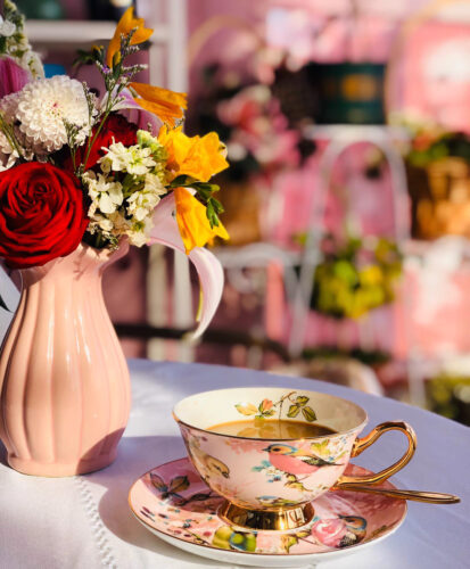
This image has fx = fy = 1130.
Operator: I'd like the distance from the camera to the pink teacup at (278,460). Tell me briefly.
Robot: 589 mm or so.
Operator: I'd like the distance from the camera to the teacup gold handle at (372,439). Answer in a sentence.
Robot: It's 626 mm away.
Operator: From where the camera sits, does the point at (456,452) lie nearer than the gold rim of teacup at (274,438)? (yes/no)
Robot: No.
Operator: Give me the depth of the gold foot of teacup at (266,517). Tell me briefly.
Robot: Depth: 605 mm.
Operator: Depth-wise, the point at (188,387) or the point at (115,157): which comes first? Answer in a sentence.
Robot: I'd say the point at (115,157).
